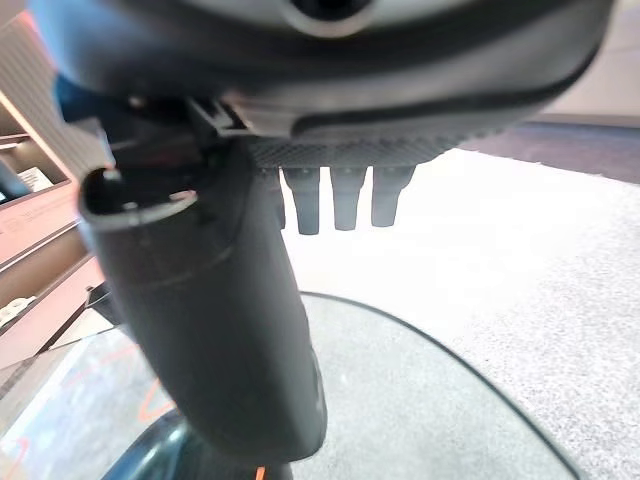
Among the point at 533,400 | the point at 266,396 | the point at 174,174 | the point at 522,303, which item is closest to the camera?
the point at 174,174

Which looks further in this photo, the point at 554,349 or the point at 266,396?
the point at 554,349

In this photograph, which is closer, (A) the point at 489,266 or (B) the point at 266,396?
(B) the point at 266,396

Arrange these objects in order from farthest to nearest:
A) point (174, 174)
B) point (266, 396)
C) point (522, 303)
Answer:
1. point (522, 303)
2. point (266, 396)
3. point (174, 174)

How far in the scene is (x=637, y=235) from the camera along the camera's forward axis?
0.558 meters

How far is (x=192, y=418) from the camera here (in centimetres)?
7.3

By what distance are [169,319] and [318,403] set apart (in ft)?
0.184

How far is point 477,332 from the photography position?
21.83 inches

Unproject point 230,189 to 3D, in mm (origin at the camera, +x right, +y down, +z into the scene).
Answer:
(-18, -12, 60)

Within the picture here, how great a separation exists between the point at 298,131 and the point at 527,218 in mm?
876

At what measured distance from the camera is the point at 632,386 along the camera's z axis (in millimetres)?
373

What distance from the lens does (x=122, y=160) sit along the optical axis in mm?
53

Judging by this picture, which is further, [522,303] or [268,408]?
[522,303]

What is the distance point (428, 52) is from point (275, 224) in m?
0.046

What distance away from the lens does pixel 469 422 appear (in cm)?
43.8

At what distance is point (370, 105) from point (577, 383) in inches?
21.20

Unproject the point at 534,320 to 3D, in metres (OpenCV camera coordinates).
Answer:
(0.370, 0.121, 0.520)

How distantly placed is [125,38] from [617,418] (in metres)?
0.550

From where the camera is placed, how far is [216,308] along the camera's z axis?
64mm

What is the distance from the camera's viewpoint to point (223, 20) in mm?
41

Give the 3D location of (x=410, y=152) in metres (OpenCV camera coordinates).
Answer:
(0.022, -0.023, 0.072)

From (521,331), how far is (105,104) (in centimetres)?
62.0

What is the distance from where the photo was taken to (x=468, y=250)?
0.759 meters
